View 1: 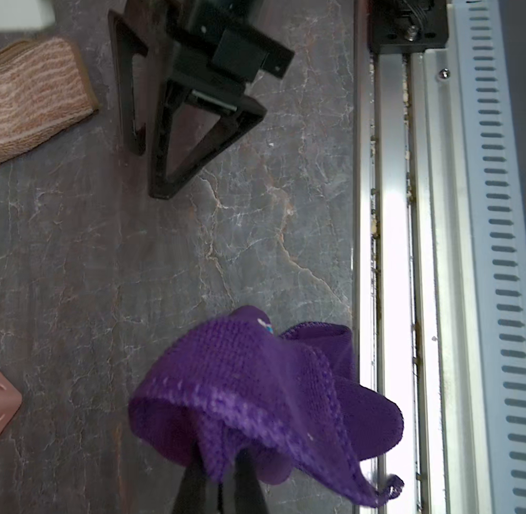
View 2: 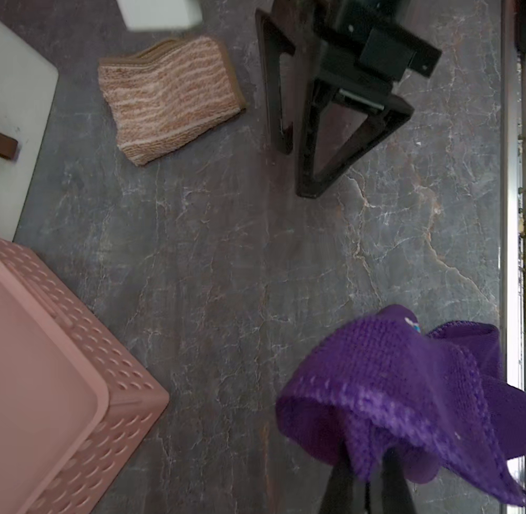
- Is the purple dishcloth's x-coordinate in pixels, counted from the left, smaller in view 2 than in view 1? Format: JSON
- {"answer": "no"}
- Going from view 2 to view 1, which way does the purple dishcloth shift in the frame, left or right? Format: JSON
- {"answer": "left"}
